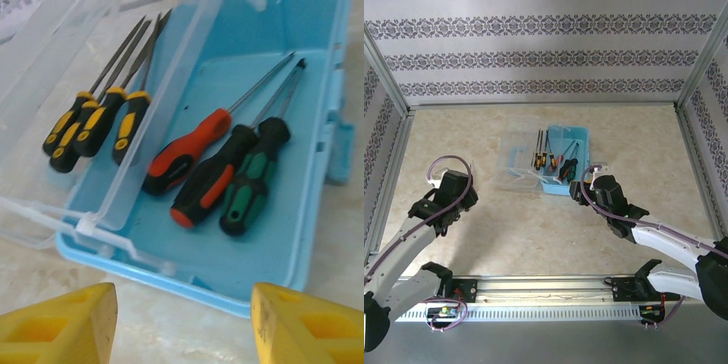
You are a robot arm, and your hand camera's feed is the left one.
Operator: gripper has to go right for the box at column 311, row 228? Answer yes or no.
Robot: Yes.
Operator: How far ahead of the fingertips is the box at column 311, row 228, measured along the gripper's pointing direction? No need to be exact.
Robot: Around 5 centimetres.
